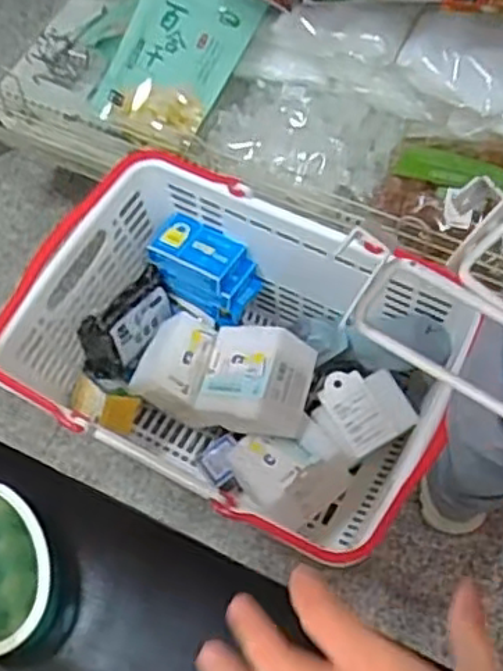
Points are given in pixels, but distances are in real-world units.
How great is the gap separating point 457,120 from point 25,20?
0.78 meters

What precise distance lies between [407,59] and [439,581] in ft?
1.89

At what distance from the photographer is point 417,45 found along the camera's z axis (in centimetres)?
82.5

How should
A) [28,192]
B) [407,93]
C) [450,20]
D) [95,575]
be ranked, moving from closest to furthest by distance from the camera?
[95,575] < [450,20] < [407,93] < [28,192]

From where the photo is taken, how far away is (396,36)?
32.37 inches

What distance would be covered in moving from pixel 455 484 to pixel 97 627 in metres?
0.40

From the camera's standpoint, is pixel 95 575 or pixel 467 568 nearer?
pixel 95 575

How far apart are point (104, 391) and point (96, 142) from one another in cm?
30.0

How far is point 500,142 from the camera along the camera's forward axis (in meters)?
0.84

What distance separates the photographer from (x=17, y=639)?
0.45 m

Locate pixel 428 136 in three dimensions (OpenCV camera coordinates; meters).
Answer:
(0.195, -0.218, 0.860)

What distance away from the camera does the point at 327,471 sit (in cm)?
81.3

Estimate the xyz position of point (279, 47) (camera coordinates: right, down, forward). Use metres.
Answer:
(0.033, -0.330, 0.905)

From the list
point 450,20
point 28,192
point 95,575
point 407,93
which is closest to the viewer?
point 95,575

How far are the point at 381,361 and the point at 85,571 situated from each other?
48.1 cm

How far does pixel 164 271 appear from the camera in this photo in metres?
0.91

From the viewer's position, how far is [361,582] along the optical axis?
2.855 feet

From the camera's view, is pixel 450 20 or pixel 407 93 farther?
pixel 407 93

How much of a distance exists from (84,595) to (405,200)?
0.51 m

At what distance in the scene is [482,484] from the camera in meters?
0.72

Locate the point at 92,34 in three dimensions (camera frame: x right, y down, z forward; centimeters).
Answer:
(-18.7, -35.4, 93.4)

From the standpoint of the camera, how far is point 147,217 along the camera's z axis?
92.7 centimetres

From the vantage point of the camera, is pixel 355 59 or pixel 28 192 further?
pixel 28 192
